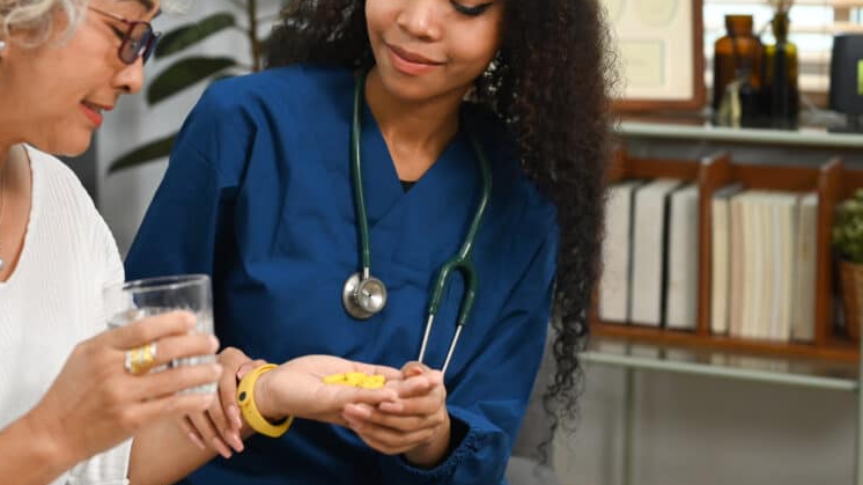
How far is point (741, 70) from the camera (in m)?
2.91
